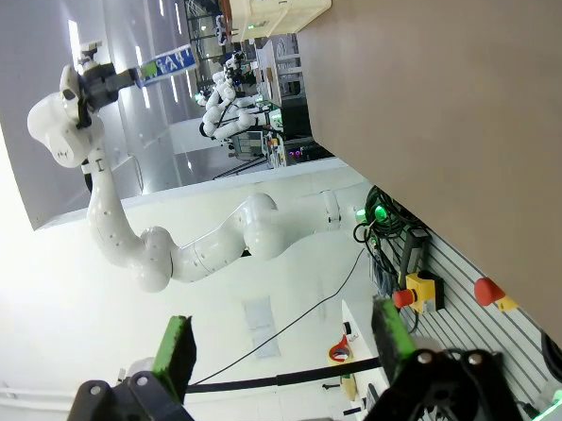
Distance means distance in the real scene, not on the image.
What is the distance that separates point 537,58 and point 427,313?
2.284ft

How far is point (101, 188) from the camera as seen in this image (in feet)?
2.441

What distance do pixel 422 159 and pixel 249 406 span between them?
1.973m

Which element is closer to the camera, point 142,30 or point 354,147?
point 354,147

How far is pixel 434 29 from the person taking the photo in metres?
0.305

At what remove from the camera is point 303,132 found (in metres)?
2.572

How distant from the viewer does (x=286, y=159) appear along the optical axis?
274.7 cm

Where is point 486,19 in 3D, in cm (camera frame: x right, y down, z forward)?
(17.8, -16.8, 22.2)

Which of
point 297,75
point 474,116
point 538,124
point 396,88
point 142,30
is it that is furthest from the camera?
point 142,30

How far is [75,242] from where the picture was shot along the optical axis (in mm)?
1628

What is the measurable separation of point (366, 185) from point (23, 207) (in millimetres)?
1882

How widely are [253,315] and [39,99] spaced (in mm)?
2062

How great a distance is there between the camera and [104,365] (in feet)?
6.132

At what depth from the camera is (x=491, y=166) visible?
276mm

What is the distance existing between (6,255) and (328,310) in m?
2.030

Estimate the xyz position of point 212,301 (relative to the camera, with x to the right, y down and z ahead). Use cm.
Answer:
(-36.4, 47.8, 171.4)

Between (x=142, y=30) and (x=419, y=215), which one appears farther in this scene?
(x=142, y=30)

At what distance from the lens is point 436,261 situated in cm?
67.8

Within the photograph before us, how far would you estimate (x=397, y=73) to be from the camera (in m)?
0.420

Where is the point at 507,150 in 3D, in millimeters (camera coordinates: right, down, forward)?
(200, -54, 249)

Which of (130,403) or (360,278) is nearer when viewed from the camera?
(130,403)

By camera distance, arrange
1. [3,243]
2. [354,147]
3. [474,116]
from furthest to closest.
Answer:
[3,243] > [354,147] > [474,116]

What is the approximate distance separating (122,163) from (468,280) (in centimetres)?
338.4
